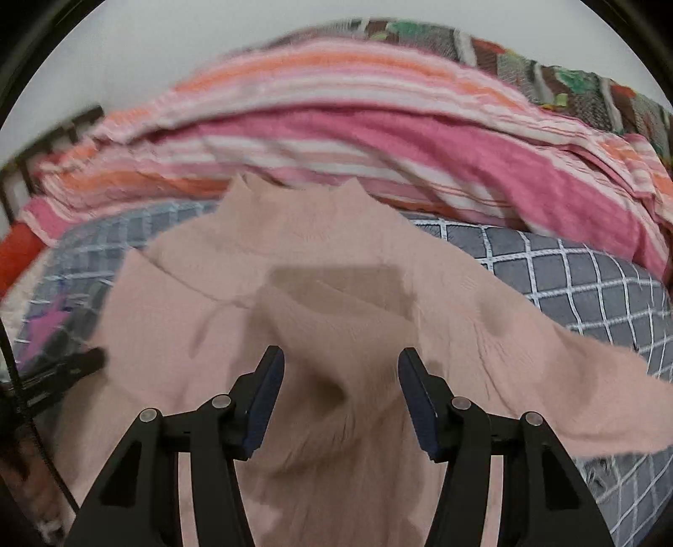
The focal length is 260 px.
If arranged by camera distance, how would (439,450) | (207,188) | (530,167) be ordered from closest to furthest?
(439,450) < (530,167) < (207,188)

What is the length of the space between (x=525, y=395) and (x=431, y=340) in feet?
0.265

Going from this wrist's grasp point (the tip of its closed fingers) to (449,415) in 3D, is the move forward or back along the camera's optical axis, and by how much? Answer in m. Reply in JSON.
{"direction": "back", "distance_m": 0.058}

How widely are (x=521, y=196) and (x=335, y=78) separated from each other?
215mm

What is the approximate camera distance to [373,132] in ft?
0.693

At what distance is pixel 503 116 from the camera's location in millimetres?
176

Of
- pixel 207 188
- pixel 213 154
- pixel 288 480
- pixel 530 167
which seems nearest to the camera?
pixel 288 480

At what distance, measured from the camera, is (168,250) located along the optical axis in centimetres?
22.9

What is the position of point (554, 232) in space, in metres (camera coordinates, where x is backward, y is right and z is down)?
(-0.201, 0.226, -0.057)

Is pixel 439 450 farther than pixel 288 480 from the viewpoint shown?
No

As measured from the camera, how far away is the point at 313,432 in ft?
0.405

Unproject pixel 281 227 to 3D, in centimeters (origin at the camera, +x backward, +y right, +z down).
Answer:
(-23.2, -5.6, -5.5)

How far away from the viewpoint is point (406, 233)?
8.33 inches

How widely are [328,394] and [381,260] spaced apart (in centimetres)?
11.5

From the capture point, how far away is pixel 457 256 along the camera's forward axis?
207 mm

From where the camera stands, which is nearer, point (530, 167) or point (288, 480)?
point (288, 480)

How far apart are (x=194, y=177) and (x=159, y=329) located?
0.665 feet

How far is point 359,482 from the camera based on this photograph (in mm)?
104

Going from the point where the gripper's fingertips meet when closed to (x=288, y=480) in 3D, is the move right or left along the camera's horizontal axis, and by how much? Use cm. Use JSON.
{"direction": "left", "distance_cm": 2.9}

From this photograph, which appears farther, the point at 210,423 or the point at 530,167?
the point at 530,167

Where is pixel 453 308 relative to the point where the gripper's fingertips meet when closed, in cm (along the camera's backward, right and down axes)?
(-5.2, 8.2, -2.0)

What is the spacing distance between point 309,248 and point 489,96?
25.3 centimetres

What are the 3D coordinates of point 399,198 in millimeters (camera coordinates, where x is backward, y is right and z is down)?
(-247, 59, -88)

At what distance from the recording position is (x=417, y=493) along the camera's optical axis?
3.85 inches

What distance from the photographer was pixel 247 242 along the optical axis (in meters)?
0.229

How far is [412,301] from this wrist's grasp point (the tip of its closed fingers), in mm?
80

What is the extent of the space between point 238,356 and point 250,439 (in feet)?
0.301
